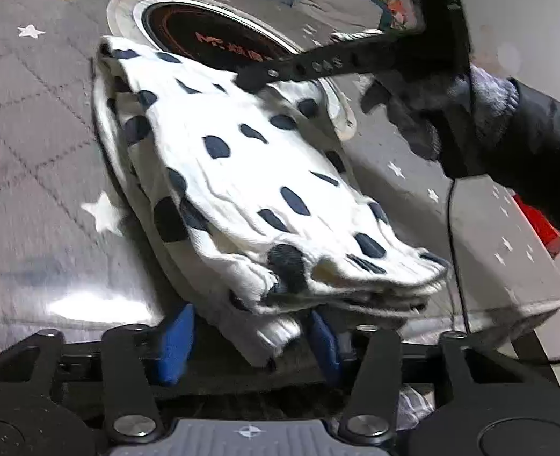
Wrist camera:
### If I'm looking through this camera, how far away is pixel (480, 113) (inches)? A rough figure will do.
It's 11 inches away.

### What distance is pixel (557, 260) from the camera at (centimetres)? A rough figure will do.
Its depth is about 158 centimetres.

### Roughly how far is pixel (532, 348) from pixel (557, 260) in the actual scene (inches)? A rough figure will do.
I get 17 inches.

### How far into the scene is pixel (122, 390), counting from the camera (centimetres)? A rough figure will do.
About 7 centimetres.

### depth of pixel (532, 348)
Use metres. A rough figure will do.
It's roughly 1.59 metres from the lens.

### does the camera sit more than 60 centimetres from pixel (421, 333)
No

